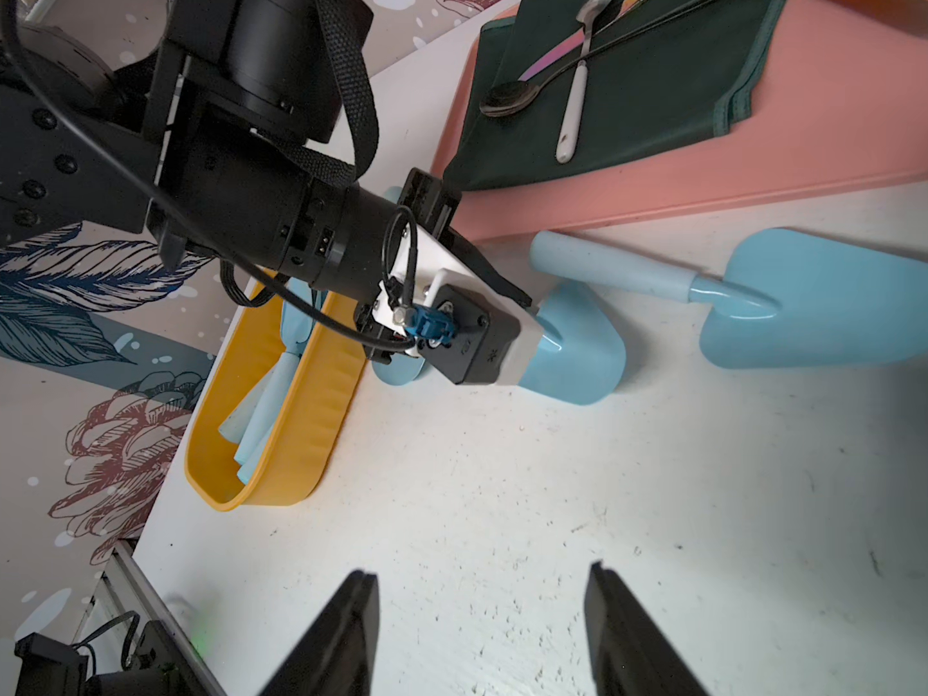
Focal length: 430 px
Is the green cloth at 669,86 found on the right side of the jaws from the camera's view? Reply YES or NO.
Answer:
YES
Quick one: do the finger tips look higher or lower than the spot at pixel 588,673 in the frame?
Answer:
The finger tips are higher in the frame.
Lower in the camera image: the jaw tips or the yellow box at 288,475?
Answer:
In the camera image, the jaw tips appear lower than the yellow box at 288,475.
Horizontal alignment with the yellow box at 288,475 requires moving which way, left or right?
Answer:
For the yellow box at 288,475, it's left.
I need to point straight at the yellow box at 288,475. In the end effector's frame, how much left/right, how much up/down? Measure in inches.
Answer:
It's 6 inches left and 6 inches down.
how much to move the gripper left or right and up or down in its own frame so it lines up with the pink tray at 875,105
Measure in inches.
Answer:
Shift 8 inches right and 4 inches up.
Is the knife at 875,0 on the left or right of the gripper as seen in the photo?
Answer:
My answer: right.
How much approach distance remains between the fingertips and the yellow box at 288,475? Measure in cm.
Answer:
Around 21 centimeters forward.
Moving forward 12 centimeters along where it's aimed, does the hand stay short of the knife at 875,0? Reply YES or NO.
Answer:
YES
